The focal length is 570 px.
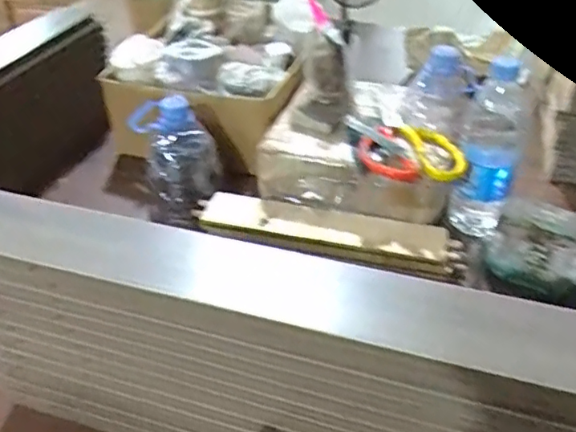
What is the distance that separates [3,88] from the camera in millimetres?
701

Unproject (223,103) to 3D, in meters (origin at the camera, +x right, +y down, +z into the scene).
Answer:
(-0.083, -0.145, 0.735)

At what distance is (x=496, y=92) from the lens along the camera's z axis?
1.969ft

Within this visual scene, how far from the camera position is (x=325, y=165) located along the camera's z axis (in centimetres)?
66.5

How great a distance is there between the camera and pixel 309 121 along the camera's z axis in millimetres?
691

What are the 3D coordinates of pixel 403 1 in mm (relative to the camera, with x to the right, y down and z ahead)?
(322, -595, 1582)

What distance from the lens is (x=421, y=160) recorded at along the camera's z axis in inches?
24.71

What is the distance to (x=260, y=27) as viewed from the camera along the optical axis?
89.7cm

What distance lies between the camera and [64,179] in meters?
0.81

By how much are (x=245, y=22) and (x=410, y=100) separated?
32.8 centimetres

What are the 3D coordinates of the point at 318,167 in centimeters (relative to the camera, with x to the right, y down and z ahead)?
(3.6, -5.7, 66.5)

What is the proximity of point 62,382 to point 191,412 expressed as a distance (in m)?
0.12

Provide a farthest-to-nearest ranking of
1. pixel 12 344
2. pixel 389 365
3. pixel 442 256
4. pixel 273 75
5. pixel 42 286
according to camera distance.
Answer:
pixel 273 75, pixel 442 256, pixel 12 344, pixel 42 286, pixel 389 365

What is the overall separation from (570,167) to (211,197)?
1.516 ft

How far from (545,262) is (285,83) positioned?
0.38m

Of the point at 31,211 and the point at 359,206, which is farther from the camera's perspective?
the point at 359,206

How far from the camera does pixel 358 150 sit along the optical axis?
63.3cm

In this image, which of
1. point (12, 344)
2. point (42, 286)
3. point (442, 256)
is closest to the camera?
point (42, 286)

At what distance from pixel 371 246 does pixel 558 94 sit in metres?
0.32

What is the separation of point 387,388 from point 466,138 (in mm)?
357

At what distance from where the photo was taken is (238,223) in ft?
2.19

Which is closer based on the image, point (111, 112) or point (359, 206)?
point (359, 206)

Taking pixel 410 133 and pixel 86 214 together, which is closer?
pixel 86 214
